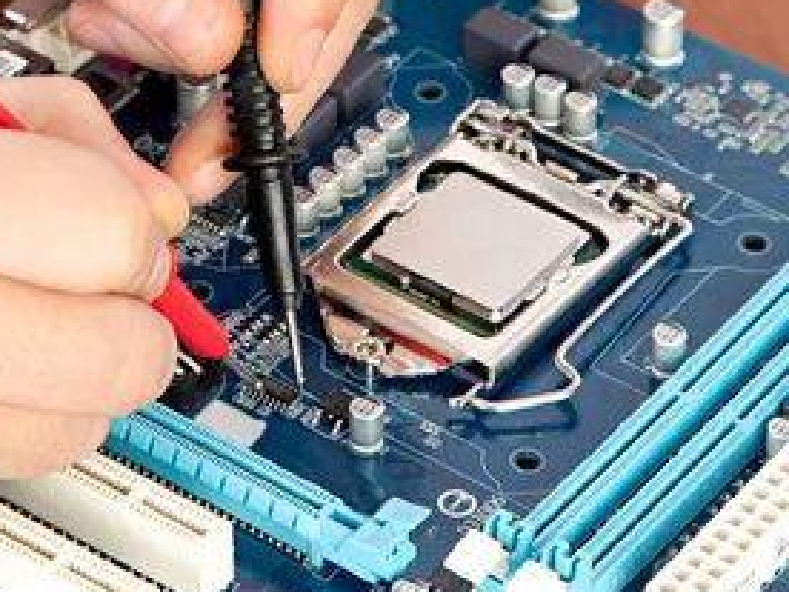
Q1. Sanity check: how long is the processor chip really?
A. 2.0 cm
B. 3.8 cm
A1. B.

